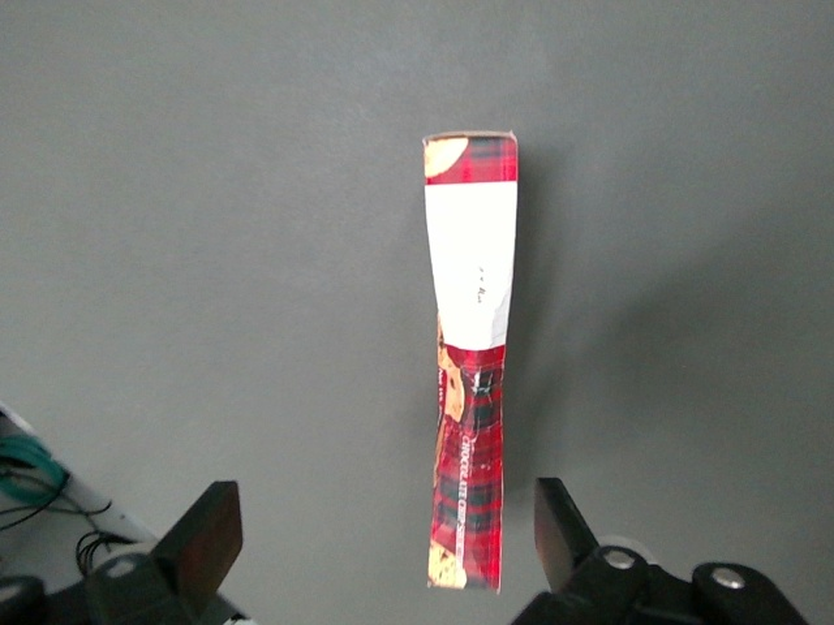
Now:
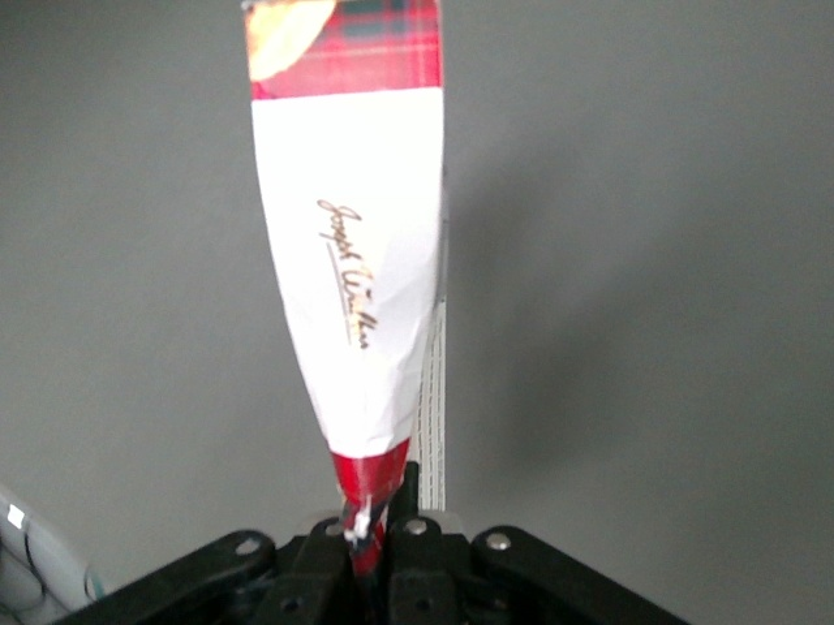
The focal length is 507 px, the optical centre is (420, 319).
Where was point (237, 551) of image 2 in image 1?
on the gripper
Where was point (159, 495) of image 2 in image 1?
[115, 386]
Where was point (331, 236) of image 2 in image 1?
moved
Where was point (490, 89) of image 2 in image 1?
out of view
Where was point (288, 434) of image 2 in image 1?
[243, 317]
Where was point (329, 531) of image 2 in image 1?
on the gripper
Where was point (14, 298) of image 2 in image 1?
out of view
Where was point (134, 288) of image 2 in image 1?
[59, 141]
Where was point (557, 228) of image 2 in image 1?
[568, 29]
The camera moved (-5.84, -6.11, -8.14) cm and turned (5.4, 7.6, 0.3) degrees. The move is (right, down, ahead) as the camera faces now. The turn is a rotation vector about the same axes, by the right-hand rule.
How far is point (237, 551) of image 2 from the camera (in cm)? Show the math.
In image 1: it moves with the camera, so can't triangulate
Depth ≈ 10.6 cm
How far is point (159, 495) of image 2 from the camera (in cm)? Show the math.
In image 1: (115, 386)
Lens distortion: small
Without the rotation = (115, 386) rotated by (-5.4, -7.6, -0.3) degrees = (8, 447)
Parallax in x = 8 - 159 = -151 px
Pixels from centre = 8 - 420 = -412 px
Depth = (focal length × move right - pixels from centre × move ahead) / parallax = (507 × (-5.84) - (-412) × (-8.14)) / (-151) = (-2960.88 - 3353.68) / (-151) = -6314.56 / (-151) = 41.8 cm
